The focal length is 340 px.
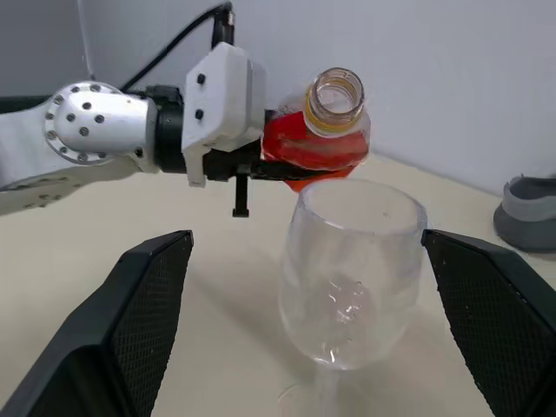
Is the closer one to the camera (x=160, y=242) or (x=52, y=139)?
(x=160, y=242)

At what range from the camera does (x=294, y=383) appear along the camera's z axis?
0.273m

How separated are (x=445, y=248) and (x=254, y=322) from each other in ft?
0.857

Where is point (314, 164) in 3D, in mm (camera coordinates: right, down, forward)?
(25, -26, 210)

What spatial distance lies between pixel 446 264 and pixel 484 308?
0.019m

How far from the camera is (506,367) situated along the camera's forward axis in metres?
0.067

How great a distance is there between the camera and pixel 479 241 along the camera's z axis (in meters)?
0.084

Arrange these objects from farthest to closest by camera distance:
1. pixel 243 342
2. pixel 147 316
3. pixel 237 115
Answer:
pixel 243 342, pixel 237 115, pixel 147 316

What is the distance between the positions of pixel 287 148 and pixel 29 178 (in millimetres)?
157

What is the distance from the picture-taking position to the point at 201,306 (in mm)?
341

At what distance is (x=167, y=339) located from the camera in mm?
79

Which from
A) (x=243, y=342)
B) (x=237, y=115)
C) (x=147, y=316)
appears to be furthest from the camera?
(x=243, y=342)

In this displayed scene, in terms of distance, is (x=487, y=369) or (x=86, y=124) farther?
(x=86, y=124)

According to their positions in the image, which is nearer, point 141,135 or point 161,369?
point 161,369

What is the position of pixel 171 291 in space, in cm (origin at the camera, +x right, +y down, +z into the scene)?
(-2.5, 2.1, 8.3)

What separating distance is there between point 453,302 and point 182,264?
0.072 meters

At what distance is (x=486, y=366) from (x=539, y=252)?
1.560 ft

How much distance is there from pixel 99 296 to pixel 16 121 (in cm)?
19.5

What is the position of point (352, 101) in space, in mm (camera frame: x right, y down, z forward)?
(42, -56, 180)

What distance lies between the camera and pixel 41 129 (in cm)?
20.6

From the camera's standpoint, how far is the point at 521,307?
0.063 m

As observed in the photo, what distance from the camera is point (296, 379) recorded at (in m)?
0.276

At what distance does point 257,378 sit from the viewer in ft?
0.905
